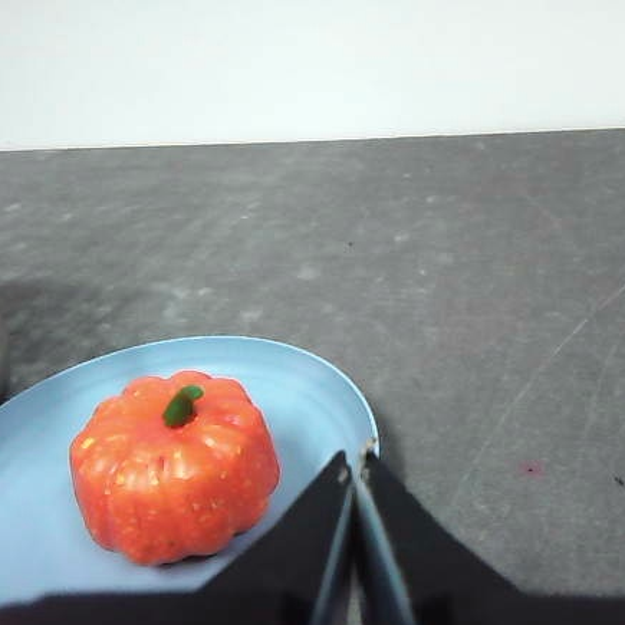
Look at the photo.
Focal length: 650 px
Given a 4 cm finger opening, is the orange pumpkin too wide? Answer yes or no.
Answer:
Yes.
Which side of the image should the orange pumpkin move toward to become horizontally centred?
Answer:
right
